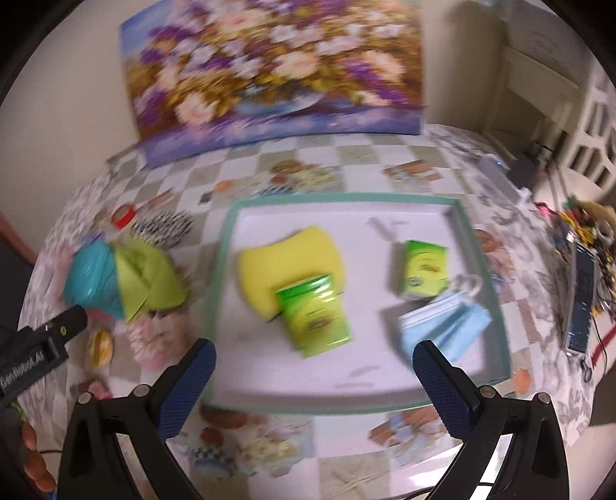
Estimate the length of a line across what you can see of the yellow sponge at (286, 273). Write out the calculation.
Physical span ≈ 9.9 cm
Endpoints: (242, 290), (339, 253)
Span in the image = √((339 - 242)² + (290 - 253)²) = 104 px
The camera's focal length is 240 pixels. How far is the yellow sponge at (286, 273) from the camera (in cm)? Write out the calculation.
Distance from the camera = focal length × physical span / span in the image = 240 × 9.9 / 104 = 22.8 cm
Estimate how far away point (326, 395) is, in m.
0.193
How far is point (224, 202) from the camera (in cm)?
32.1
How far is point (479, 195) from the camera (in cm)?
30.5
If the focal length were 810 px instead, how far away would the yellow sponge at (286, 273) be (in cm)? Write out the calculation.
Distance from the camera = focal length × physical span / span in the image = 810 × 9.9 / 104 = 77.1 cm
